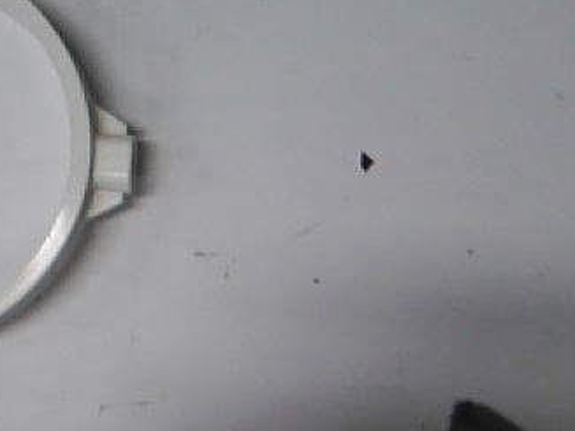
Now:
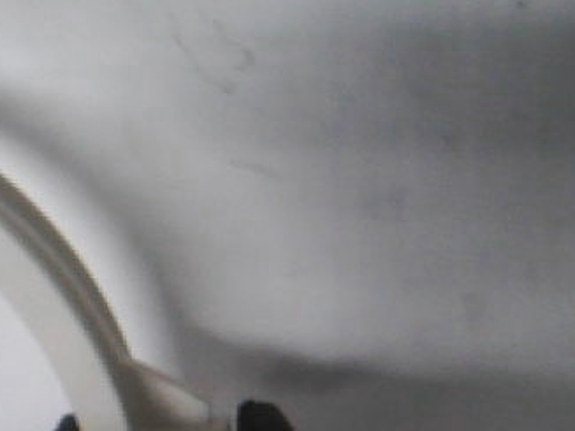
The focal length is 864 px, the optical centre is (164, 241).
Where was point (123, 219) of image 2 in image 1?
[10, 23]
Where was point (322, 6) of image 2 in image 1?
out of view
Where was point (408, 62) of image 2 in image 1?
out of view
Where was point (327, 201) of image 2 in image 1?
[109, 12]
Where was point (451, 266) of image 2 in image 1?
[166, 41]
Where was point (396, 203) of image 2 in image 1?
[141, 12]
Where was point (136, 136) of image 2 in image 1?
out of view
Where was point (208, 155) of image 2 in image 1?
out of view
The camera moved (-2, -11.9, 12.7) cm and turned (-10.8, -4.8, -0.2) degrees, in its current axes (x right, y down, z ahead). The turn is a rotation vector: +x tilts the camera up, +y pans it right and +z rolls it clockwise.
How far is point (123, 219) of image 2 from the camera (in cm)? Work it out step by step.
Match in image 1: (10, 23)
Lens distortion: small
With the camera's turn undone = (10, 23) rotated by (10.8, 4.8, 0.2) degrees = (77, -158)
Parallax in y = -158 - 219 = -377 px
Pixels from centre = -158 - 241 = -399 px
Depth = (focal length * move down - pixels from centre * move ahead) / parallax = (864 * (-11.9) - (-399) * 12.7) / (-377) = (-10281.6 - (-5067.3)) / (-377) = -5214.3 / (-377) = 13.8 cm
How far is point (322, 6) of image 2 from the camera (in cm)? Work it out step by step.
Match in image 1: out of view, so can't triangulate
Estimated depth: about 13.1 cm
